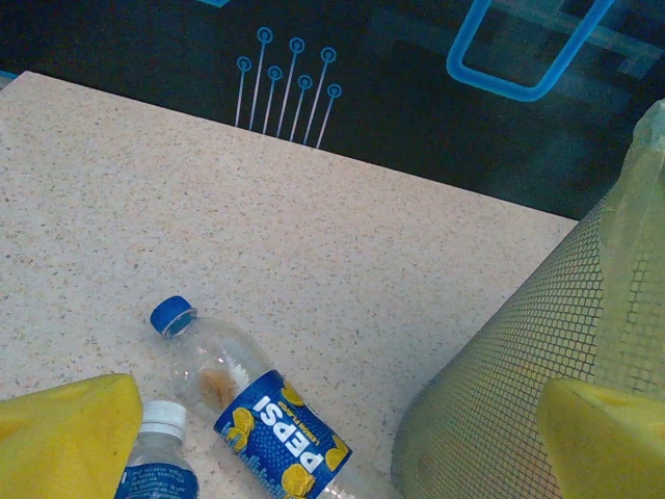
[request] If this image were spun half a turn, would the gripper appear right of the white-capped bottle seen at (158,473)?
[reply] no
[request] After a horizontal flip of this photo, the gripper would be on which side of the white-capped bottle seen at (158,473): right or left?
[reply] left
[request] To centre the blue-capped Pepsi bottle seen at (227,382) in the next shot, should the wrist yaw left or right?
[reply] left
